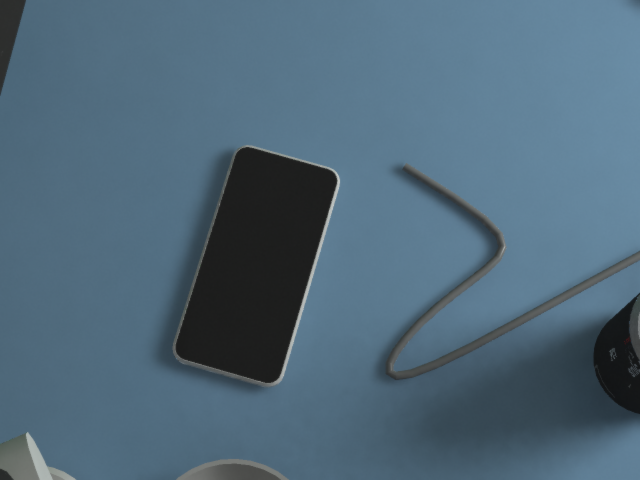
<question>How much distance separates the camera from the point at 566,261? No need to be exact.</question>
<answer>99 centimetres</answer>
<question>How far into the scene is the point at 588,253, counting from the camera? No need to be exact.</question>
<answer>99 centimetres</answer>
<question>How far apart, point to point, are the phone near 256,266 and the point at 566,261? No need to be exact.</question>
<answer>21 centimetres</answer>
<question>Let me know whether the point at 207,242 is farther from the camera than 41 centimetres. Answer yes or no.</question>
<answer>yes</answer>
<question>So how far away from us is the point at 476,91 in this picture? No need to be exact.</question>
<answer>102 centimetres</answer>
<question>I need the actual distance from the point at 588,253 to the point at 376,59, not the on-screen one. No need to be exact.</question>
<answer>20 centimetres</answer>
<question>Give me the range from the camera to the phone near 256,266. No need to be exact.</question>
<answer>98 centimetres</answer>
